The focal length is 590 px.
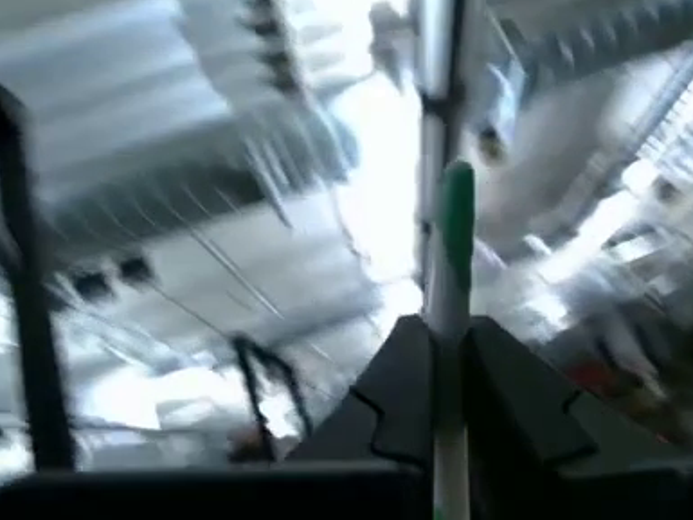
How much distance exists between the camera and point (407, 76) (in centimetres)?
260.3

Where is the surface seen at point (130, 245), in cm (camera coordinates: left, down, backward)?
(102.1, -7.1, -288.2)

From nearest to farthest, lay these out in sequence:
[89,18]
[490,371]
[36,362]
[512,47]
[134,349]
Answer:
[490,371] < [36,362] < [89,18] < [512,47] < [134,349]

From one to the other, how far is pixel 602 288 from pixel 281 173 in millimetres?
4641

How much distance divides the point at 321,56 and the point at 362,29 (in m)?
0.175

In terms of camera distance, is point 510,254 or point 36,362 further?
point 510,254

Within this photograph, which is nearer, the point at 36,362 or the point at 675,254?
the point at 36,362

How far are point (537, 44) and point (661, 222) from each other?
13.613ft

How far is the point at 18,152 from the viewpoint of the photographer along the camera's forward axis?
2.457 feet

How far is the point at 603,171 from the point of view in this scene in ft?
16.558

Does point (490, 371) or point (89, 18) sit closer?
point (490, 371)

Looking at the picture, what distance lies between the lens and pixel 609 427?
0.065m

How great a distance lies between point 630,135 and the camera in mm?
4613

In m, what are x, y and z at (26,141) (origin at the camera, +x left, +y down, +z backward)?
(0.402, -0.150, -0.767)

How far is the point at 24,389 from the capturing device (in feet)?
2.125

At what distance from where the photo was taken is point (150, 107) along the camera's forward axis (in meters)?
2.088

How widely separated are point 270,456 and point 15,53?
1.423m

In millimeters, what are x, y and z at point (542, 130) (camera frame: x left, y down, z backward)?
(-1464, -966, -4222)

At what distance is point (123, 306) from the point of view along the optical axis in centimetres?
453.9

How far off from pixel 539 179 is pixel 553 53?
2.395 meters

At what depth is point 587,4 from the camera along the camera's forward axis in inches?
105.22

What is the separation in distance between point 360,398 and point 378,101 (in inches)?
104.60

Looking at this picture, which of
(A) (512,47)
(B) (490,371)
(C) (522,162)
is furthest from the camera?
(C) (522,162)
